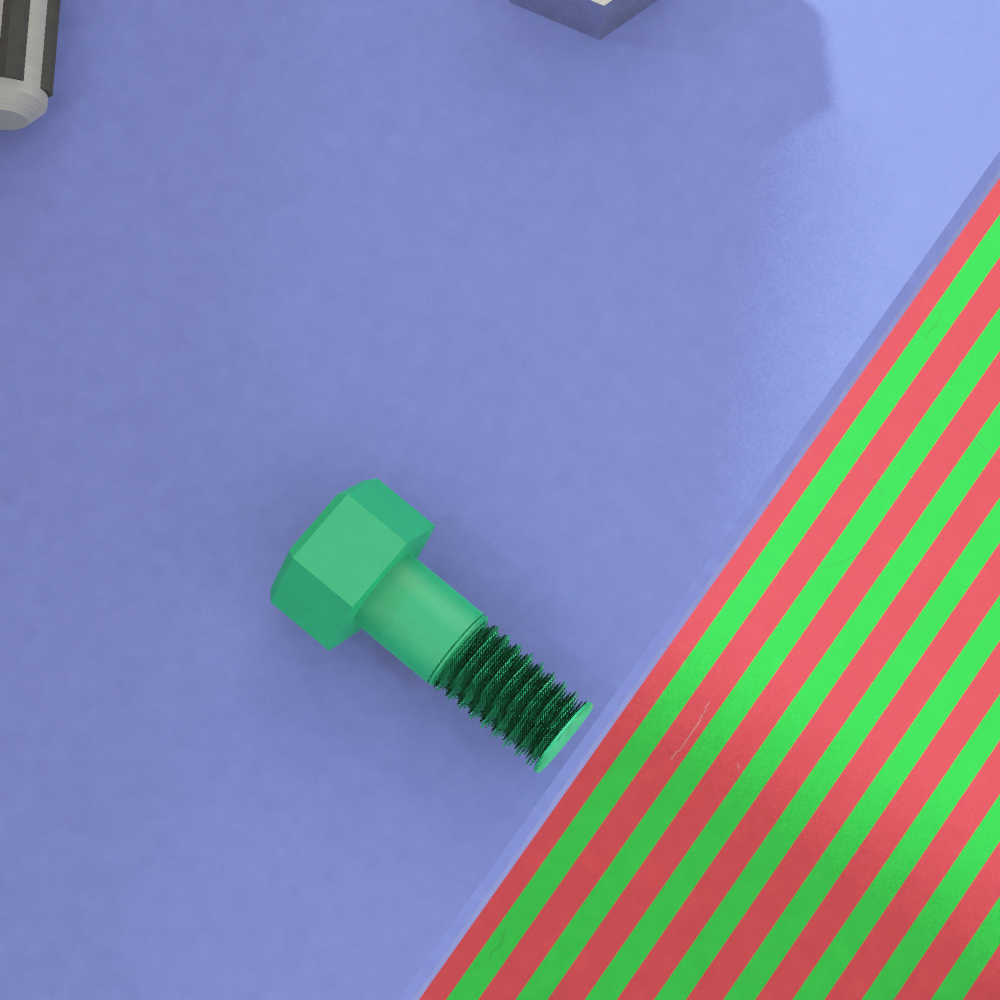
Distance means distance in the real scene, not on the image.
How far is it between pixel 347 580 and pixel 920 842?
2.301ft

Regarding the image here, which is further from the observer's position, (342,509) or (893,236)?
(893,236)

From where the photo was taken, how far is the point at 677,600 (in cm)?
48.6

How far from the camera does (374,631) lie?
0.469 meters

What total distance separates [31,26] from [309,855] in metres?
0.158

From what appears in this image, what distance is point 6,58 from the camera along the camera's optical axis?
0.487m

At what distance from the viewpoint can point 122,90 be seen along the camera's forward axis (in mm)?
506

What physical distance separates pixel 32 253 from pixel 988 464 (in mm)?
719

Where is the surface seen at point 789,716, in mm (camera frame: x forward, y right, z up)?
(1132, 121, -90)

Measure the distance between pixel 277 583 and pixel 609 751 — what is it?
67.0cm

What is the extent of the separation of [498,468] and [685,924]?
65.2 cm

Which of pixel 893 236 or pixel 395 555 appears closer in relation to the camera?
pixel 395 555

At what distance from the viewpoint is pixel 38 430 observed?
1.614ft

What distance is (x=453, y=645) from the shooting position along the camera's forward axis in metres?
0.464

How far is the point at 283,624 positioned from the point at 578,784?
0.651m

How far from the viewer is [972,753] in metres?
1.129

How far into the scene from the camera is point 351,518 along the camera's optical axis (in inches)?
18.25

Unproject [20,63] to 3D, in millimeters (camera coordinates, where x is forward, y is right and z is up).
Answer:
(488, -86, 79)

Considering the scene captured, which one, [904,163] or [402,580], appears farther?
[904,163]

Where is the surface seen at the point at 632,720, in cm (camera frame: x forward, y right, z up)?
(113.1, 5.5, -9.2)

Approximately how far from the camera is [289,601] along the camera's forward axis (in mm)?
470
